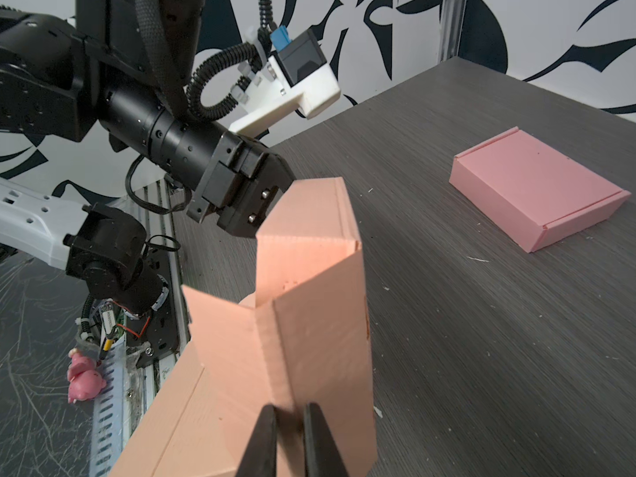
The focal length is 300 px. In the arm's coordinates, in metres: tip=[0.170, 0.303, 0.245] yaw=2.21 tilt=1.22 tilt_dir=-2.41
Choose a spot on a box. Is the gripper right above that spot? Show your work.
Box: at (540, 196)
Where the gripper would land: (287, 418)
Offset right in the image ≈ 0.262 m
Offset up in the image ≈ 0.250 m
Image right, in the arm's axes = (cos(yaw), sin(yaw)) = (cos(2.21), sin(2.21)) = (-0.597, 0.803)
Image up, in the arm's axes = (-sin(yaw), cos(yaw)) = (-0.803, -0.597)
Move = offset right * image right + offset up * image up = 0.262 * (-0.597, 0.803) + 0.250 * (-0.803, -0.597) = (-0.357, 0.061) m
Target = tip + move = (0.170, 0.303) + (-0.357, 0.061) = (-0.187, 0.364) m
Length of the move = sqrt((-0.357)^2 + 0.061^2) = 0.362 m
Lined up (within 0.02 m)? 0.362 >= 0.02, so no
